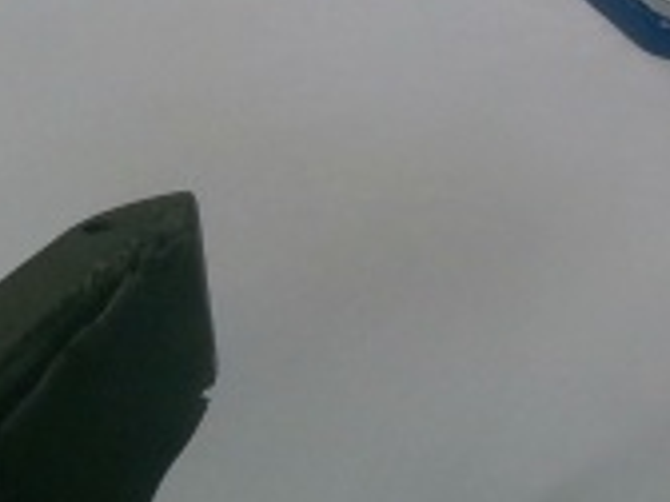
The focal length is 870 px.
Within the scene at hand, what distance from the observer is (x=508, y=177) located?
0.694 ft

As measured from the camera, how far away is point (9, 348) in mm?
69

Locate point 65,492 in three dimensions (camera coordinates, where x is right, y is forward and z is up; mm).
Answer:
(-20, 73, -18)

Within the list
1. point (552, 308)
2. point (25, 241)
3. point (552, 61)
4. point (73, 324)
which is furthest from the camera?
point (552, 61)

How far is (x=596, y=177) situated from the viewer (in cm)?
20.8

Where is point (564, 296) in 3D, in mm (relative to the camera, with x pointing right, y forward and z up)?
(50, 186, -10)

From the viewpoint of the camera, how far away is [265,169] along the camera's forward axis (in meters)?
0.222

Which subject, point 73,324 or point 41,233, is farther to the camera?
point 41,233

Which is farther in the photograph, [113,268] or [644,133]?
[644,133]

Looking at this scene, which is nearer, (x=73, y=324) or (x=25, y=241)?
(x=73, y=324)

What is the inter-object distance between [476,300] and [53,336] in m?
0.126

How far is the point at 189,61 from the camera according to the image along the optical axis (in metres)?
0.255

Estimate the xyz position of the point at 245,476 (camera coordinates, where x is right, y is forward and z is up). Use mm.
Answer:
(-15, 168, -40)

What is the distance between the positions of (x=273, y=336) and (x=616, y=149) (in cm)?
9.8

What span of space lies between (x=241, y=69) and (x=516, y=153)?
0.083 m

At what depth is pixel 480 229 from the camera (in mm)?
201

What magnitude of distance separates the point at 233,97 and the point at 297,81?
0.69 inches

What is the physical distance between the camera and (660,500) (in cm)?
15.3

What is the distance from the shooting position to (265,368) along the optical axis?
18.3 centimetres

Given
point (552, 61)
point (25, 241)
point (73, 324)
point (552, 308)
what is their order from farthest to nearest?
1. point (552, 61)
2. point (25, 241)
3. point (552, 308)
4. point (73, 324)

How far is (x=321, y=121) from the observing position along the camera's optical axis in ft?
0.762

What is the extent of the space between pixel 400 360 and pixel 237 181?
0.068 meters
